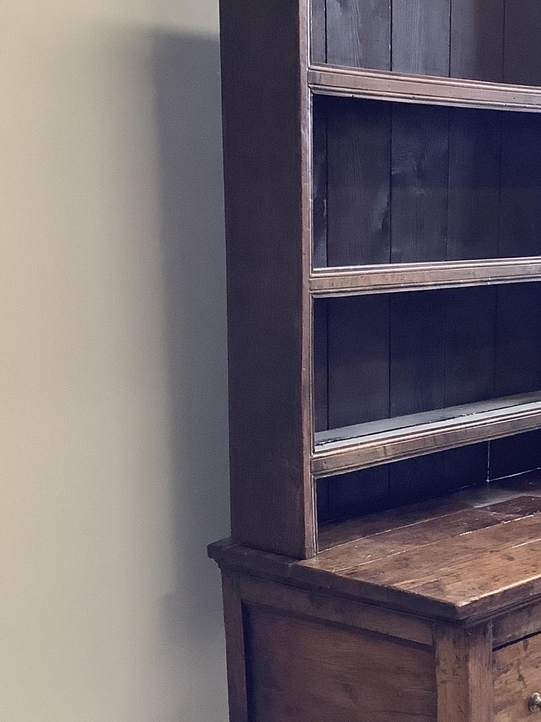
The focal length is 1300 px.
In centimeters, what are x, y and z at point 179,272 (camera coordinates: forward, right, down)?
(200, -14, -13)

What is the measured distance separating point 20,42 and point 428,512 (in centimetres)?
92

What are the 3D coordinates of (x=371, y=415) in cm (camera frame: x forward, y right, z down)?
(212, 17, 9)

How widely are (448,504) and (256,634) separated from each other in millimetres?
412

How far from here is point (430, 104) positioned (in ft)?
6.20

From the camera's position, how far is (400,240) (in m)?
2.14

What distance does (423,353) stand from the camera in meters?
2.21

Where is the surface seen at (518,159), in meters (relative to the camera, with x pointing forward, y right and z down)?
(2.32, 0.44, -0.36)

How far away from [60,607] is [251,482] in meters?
0.34

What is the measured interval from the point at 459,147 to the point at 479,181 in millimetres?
76

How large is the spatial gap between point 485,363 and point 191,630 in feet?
2.34

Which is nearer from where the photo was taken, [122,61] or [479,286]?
[122,61]

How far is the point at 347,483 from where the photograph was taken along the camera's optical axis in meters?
2.09

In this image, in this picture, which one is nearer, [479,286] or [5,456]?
[5,456]

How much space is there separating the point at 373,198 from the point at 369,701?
2.64 ft

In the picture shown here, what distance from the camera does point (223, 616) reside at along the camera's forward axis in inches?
79.2

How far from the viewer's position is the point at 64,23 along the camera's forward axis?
184cm

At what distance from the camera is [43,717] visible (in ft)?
6.14

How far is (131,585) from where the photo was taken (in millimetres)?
1972

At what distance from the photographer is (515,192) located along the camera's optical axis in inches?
91.4
